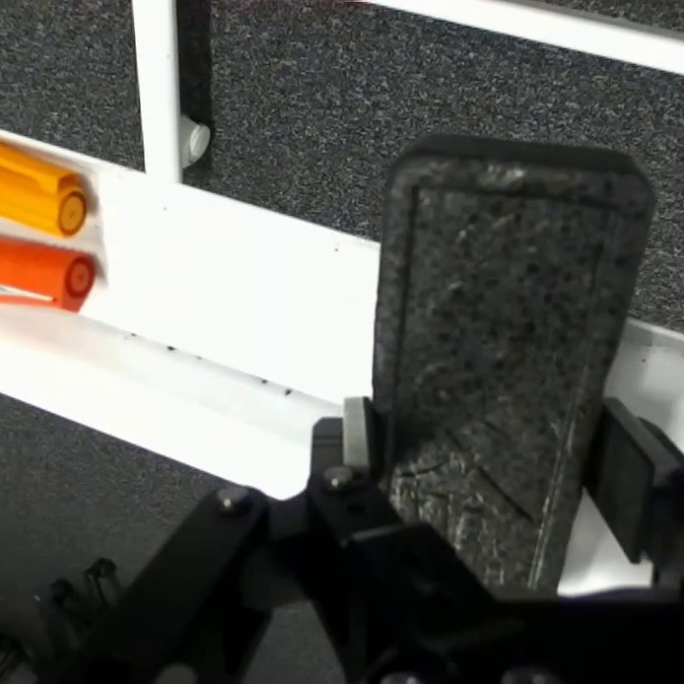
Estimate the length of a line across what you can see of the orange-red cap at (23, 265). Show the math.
Actual size ≈ 2.0 cm
Endpoints: (21, 303), (26, 240)
Apparent size = √((26 − 21)² + (303 − 240)²) = 63 px
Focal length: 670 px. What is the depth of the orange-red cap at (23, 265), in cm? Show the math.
Depth = focal length × actual size ÷ apparent size = 670 × 2.0 ÷ 63 = 21.3 cm
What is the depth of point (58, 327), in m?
0.23
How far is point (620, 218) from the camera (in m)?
0.13
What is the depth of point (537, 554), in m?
0.16
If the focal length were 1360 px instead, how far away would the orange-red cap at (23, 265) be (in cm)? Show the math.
Depth = focal length × actual size ÷ apparent size = 1360 × 2.0 ÷ 63 = 43.2 cm
